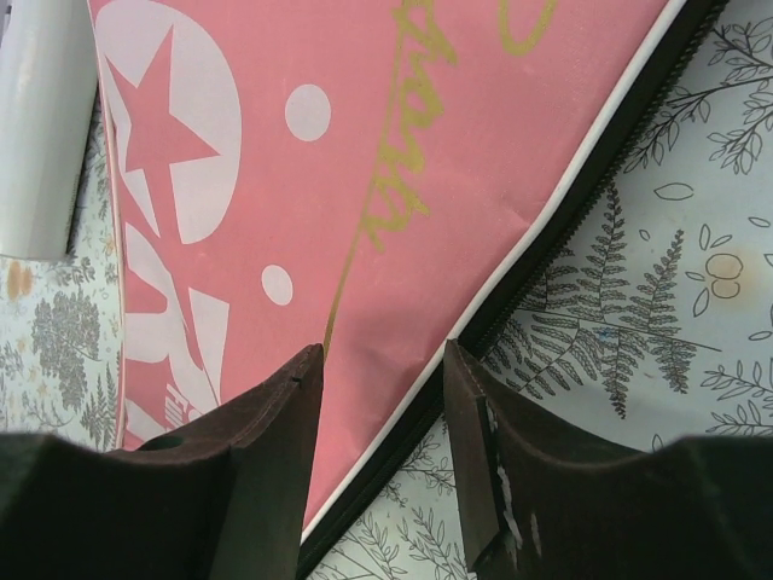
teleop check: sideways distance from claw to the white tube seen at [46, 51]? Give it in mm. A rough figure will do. Left: 259 millimetres.
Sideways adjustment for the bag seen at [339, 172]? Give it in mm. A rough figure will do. Left: 14 millimetres.
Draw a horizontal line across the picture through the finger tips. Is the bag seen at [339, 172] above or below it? Above.
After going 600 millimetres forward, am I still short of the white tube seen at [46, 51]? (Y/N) N.
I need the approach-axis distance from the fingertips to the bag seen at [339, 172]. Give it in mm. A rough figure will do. 46 millimetres.
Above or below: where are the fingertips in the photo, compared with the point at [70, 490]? Above.
